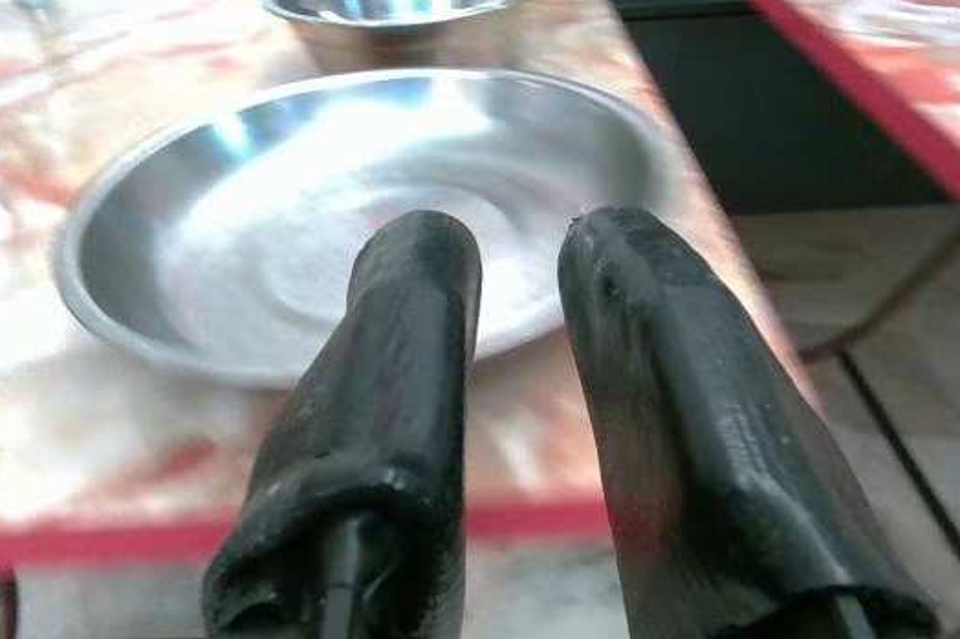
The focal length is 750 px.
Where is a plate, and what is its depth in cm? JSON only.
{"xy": [361, 209], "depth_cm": 27.5}
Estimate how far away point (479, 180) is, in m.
0.288
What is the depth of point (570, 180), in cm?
27.7
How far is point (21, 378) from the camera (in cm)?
21.7
